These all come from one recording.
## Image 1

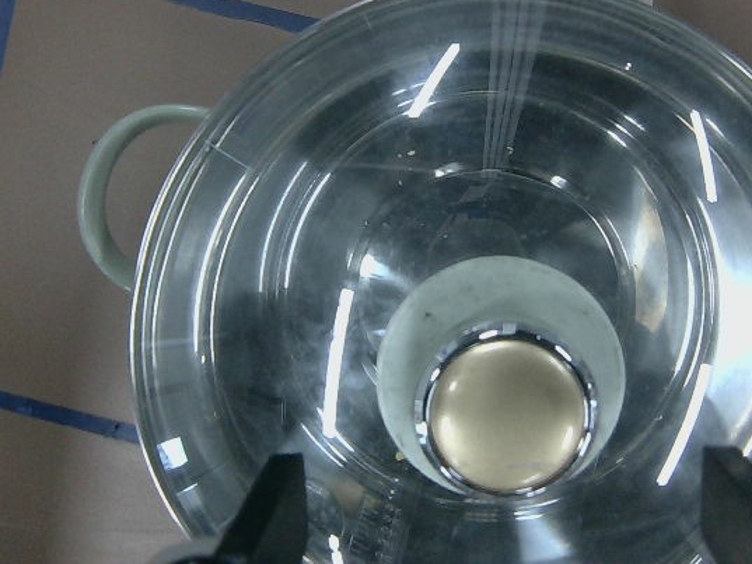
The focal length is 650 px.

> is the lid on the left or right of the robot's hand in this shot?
Right.
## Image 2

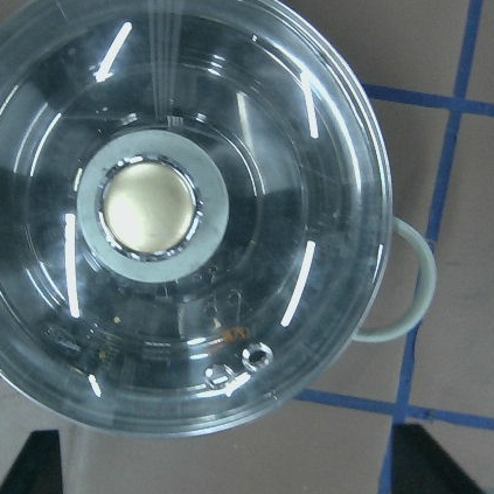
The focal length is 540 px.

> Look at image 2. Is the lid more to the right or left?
Left.
